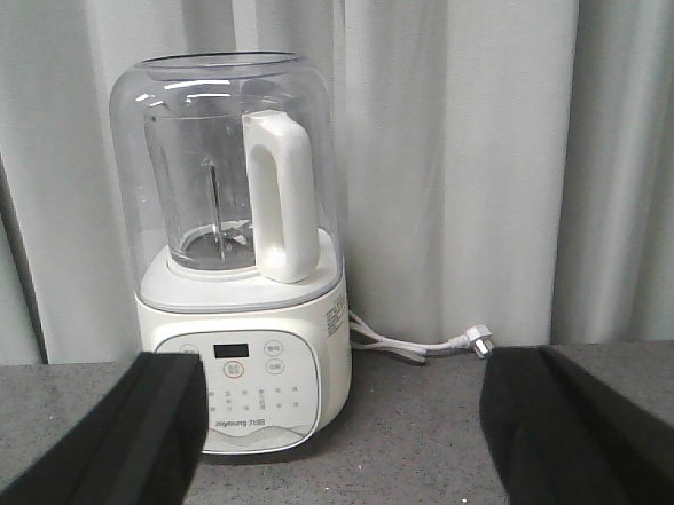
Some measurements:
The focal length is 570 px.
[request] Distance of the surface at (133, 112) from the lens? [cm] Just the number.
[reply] 48.9
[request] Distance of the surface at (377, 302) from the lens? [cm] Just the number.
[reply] 69.6
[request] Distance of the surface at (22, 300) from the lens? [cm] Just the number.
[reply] 70.3
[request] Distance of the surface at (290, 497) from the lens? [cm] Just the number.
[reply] 51.2
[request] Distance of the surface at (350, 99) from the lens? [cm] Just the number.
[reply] 60.3
